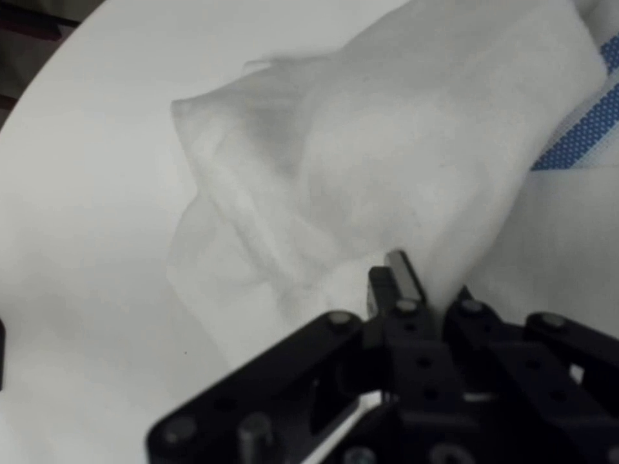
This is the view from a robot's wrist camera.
Pixel (534,193) and pixel (68,89): which one is nearer to the camera? Tell me briefly. Pixel (534,193) is closer.
Check which of pixel (550,67) and pixel (26,353) is farther from the camera. Tell me briefly. Pixel (26,353), I'd say.
Quick one: pixel (90,276) or pixel (552,253), which is farther out from the camera? Tell me briefly. It's pixel (90,276).
Pixel (141,183): more than 10 cm from the lens or not? Yes or no? yes
How far do you reckon pixel (534,193) is from pixel (90,276)? Tell me briefly. That's roughly 28.6 cm.
Next, the distance between pixel (68,89) and pixel (26,353). Tell me briefly. I'd say 22.1 cm.
